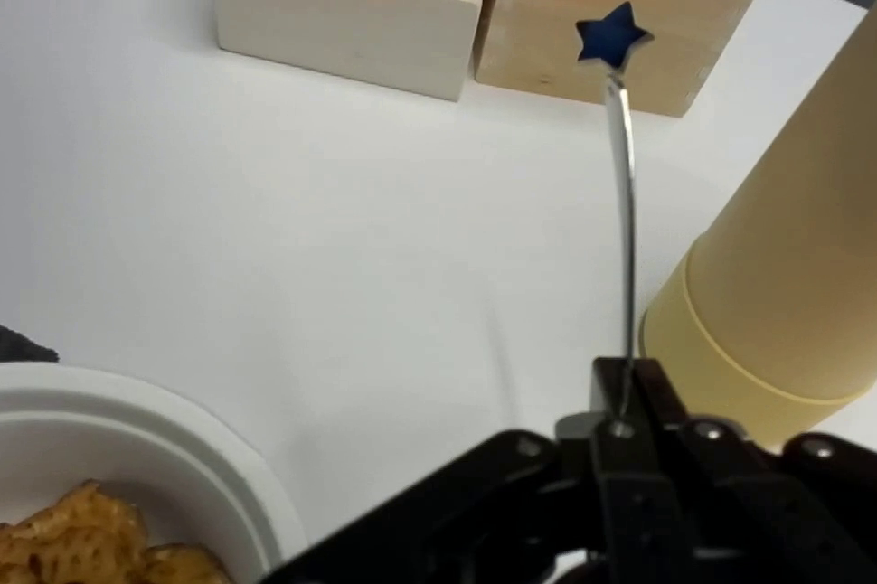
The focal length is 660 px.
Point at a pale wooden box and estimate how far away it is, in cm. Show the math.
Pixel: (394, 43)
Opposite edges: (227, 50), (471, 50)
Apparent span = 471 − 227 = 244 px
Real span ≈ 13.2 cm
Distance from the camera = focal length × real span ÷ apparent span = 660 × 13.2 ÷ 244 = 35.7 cm
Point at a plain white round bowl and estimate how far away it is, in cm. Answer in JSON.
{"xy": [33, 428], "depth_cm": 17.2}
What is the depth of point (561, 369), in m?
0.301
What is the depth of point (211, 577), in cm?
17.8
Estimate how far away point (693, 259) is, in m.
0.282
